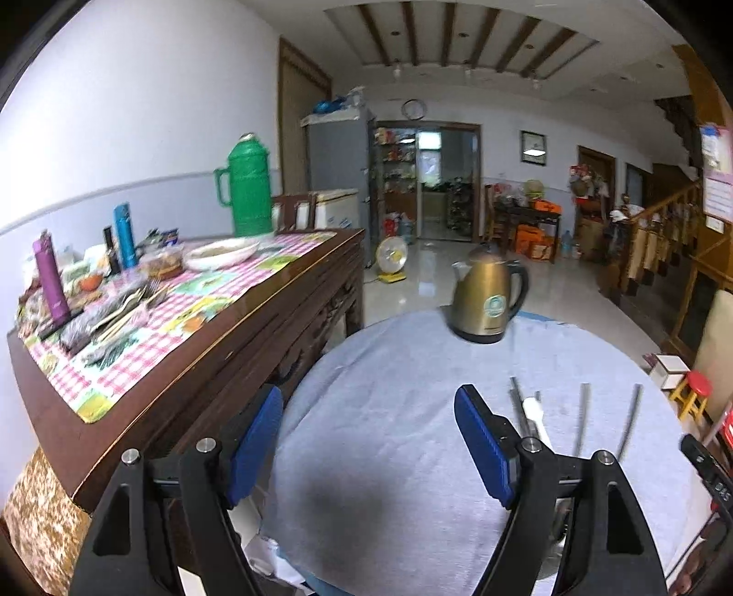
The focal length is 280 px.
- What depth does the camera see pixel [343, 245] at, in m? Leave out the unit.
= 0.726
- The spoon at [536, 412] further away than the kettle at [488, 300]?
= No.
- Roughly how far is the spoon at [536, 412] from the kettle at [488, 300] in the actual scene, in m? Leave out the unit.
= 0.277
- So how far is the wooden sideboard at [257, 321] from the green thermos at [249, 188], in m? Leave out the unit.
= 0.494
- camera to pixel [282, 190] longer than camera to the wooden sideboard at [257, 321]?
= Yes.
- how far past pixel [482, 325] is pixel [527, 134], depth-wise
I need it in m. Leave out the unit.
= 2.678
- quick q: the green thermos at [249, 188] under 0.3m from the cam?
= No.
